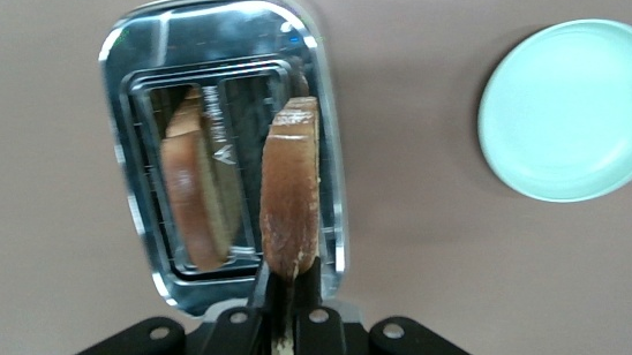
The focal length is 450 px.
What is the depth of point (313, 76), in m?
0.30
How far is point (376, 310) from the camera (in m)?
0.56
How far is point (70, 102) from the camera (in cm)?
49.4
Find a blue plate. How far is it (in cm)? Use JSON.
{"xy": [579, 106], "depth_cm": 47.8}
